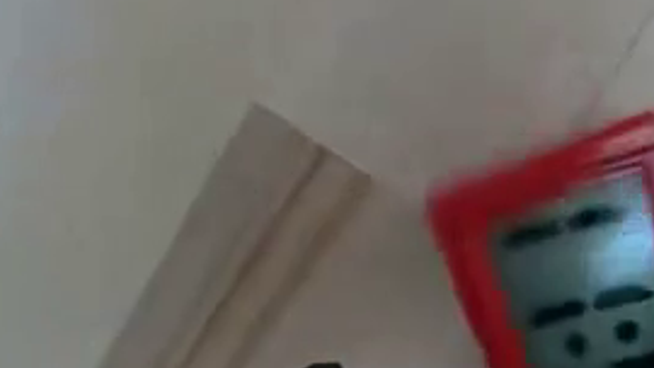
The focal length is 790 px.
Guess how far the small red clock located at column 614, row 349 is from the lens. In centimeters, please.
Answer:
10.0
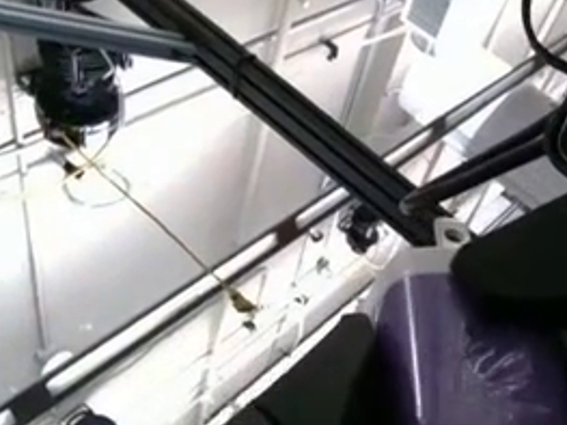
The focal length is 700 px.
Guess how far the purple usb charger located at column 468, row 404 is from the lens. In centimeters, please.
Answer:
8.5
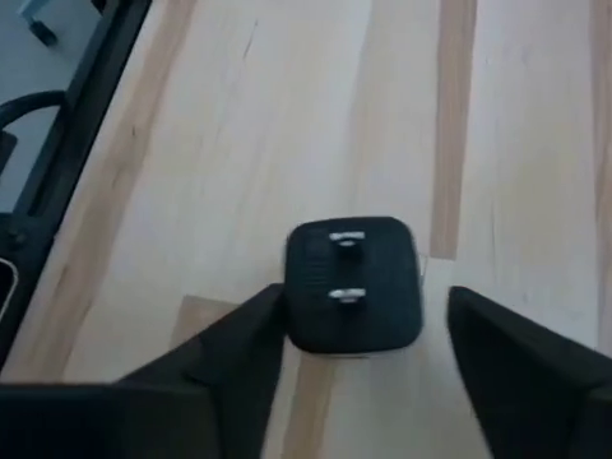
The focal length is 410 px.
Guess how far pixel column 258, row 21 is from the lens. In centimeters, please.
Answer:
17.6
